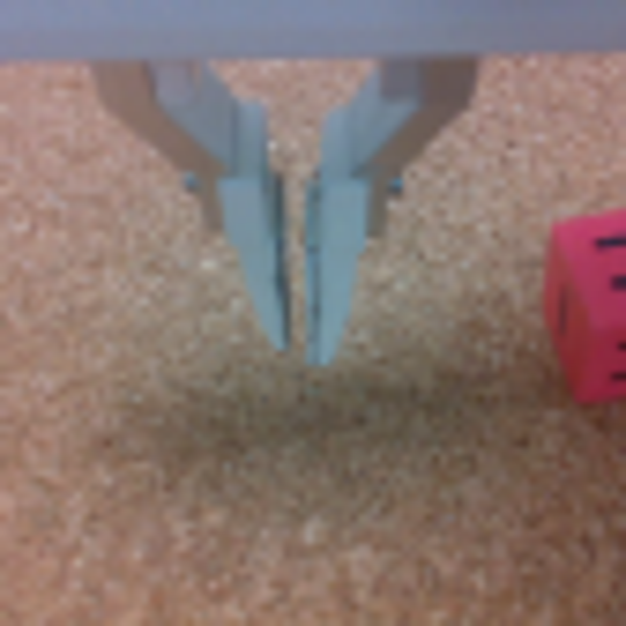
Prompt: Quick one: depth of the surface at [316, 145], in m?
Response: 0.282 metres

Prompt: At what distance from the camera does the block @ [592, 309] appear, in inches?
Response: 7.1 inches

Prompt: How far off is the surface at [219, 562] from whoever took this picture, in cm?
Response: 19.4 centimetres

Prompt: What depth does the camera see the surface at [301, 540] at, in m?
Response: 0.194 metres

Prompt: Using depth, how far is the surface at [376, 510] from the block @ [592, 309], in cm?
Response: 7.1 centimetres

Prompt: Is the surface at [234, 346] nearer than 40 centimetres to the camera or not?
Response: yes

